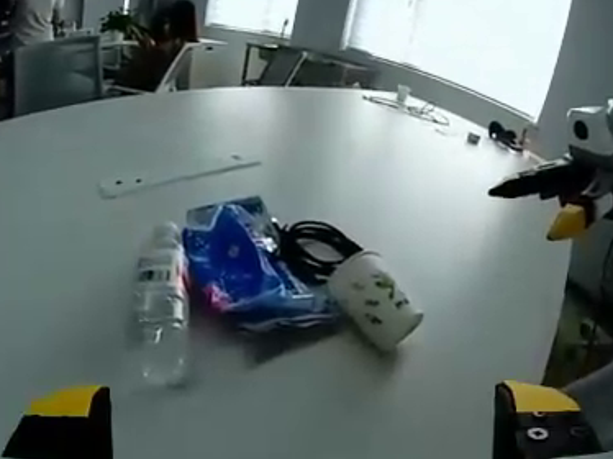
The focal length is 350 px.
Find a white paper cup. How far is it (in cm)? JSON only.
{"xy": [364, 289], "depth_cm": 31.7}
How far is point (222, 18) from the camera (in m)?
3.741
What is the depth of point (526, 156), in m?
1.416
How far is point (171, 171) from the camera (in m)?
0.546
